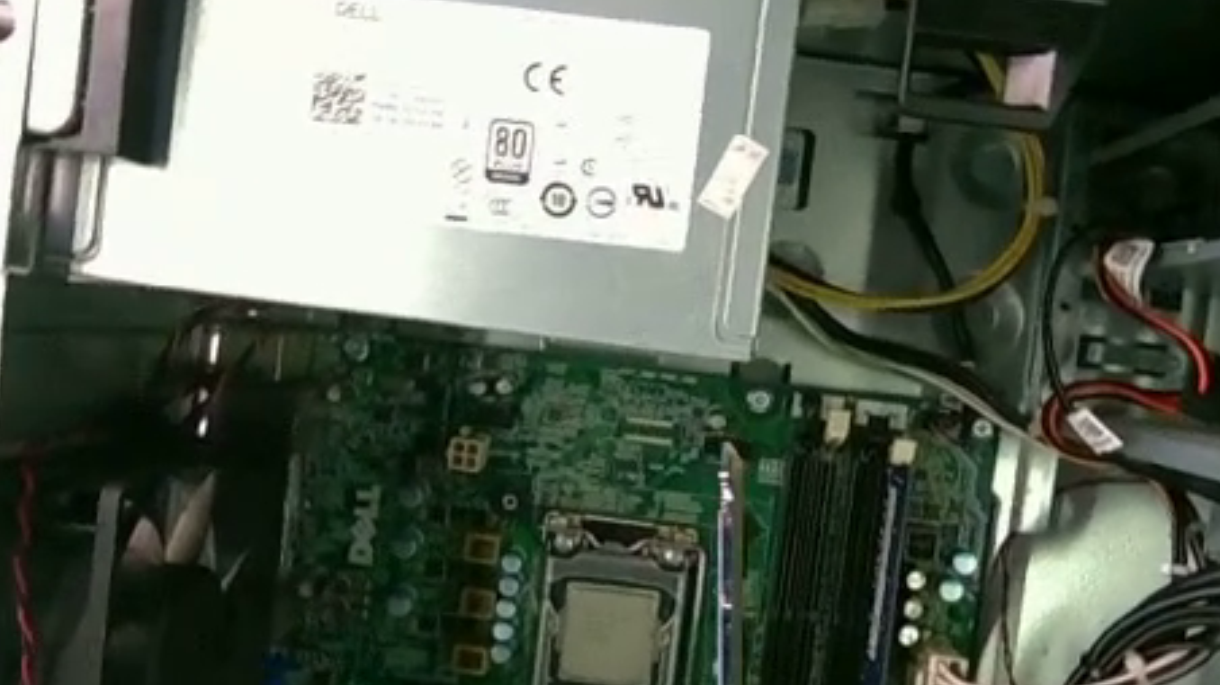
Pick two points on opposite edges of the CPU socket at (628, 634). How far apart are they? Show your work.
True size ≈ 4.4 cm
Edge pixels: (542, 626), (679, 640)
Apparent size = √((679 − 542)² + (640 − 626)²) = 138 px
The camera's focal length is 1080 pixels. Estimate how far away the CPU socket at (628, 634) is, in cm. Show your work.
Distance from the camera = focal length × true size ÷ apparent size = 1080 × 4.4 ÷ 138 = 34.4 cm
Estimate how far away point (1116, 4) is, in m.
0.214
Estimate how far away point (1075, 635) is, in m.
0.363
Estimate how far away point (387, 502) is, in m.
0.349
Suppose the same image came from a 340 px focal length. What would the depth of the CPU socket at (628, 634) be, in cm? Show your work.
Distance from the camera = focal length × true size ÷ apparent size = 340 × 4.4 ÷ 138 = 10.8 cm
